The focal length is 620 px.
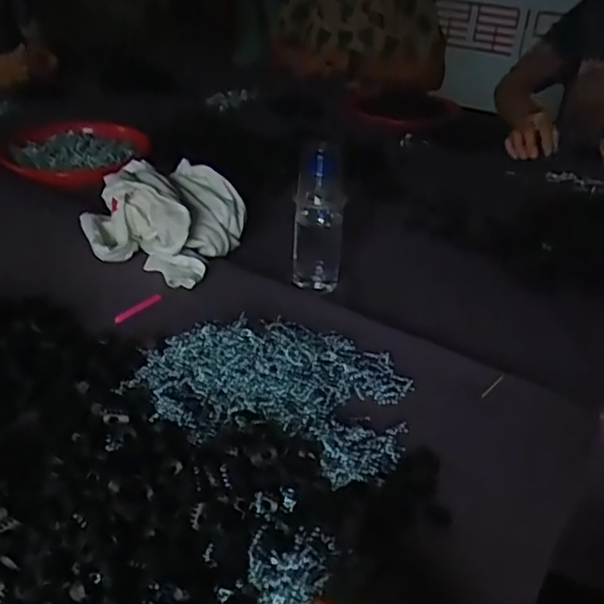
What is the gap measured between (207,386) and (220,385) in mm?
12

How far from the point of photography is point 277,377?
1.979ft

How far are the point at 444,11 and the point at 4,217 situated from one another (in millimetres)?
1926

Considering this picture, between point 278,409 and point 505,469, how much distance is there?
22.1cm

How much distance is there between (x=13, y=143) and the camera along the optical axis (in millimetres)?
1160

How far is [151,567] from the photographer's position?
1.393 feet

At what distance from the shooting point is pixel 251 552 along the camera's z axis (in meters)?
0.45

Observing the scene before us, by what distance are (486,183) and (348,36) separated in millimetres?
732

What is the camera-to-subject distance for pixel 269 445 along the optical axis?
50.5cm

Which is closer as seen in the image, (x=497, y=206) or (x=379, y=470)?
(x=379, y=470)

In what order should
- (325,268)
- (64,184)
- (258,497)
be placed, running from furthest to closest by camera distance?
(64,184) > (325,268) > (258,497)

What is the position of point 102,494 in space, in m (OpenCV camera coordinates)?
(-0.142, 0.137, 0.443)

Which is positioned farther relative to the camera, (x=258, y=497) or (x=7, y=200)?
(x=7, y=200)

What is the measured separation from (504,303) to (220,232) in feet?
1.28

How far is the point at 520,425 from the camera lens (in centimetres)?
61.4

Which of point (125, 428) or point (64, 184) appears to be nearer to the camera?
point (125, 428)

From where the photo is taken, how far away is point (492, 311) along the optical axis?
2.722 feet

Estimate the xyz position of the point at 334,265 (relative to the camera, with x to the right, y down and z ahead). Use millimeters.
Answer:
(43, -48, 812)

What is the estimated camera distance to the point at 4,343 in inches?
23.56

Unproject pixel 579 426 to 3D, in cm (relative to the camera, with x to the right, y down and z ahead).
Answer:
(27.7, 12.4, 62.0)

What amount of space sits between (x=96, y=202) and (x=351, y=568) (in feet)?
2.06

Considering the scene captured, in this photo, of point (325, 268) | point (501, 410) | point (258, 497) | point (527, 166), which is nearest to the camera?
point (258, 497)

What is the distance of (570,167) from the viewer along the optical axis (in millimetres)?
1153
